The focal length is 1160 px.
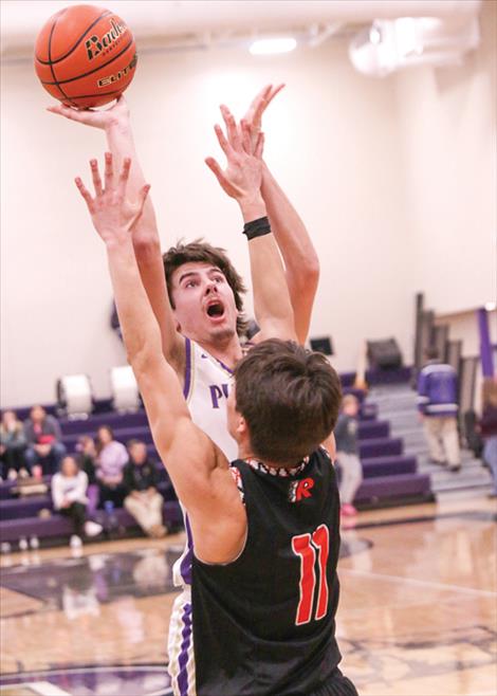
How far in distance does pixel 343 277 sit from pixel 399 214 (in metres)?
1.44

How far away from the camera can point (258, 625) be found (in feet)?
7.91

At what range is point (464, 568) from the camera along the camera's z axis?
8.95 m

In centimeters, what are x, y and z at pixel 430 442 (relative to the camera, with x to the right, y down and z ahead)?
(252, 131, 1603)

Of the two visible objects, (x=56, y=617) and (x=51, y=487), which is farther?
(x=51, y=487)

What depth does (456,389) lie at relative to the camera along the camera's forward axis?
1605 centimetres

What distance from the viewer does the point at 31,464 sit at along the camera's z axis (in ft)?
47.9

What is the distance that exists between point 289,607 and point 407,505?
39.9 feet

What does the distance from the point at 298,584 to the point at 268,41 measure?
1670 cm

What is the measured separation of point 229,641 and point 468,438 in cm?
1232

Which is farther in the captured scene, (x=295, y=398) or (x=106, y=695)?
(x=106, y=695)

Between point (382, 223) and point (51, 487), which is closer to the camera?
point (51, 487)

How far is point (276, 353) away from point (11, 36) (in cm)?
972

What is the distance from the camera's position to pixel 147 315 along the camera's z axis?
8.29 feet

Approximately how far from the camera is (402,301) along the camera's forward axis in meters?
19.3

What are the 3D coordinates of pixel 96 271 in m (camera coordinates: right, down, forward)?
(-2.34, -1.18, 17.92)

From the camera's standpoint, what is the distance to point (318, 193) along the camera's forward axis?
18.9m

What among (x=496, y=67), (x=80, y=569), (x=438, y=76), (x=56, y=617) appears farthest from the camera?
(x=438, y=76)

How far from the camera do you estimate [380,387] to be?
18641mm

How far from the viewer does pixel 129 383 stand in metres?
16.9

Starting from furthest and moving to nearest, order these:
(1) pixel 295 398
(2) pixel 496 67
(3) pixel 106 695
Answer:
(2) pixel 496 67, (3) pixel 106 695, (1) pixel 295 398

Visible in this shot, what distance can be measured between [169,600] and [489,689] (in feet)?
12.6

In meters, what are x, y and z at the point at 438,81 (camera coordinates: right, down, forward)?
(2.75, -3.85, 16.80)
